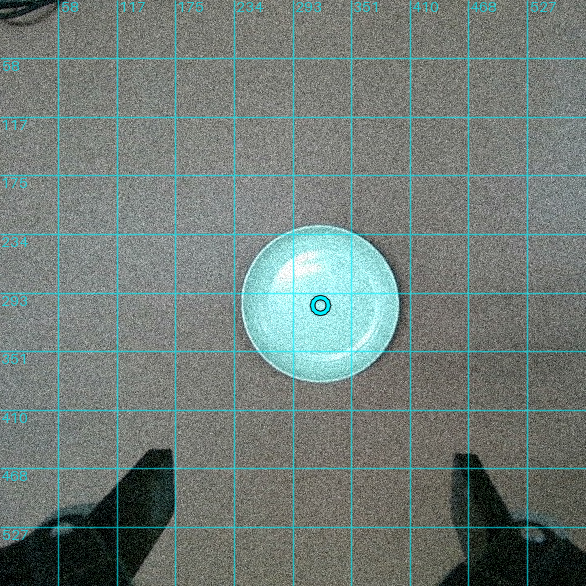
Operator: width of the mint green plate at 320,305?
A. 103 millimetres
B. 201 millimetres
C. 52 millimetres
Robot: B
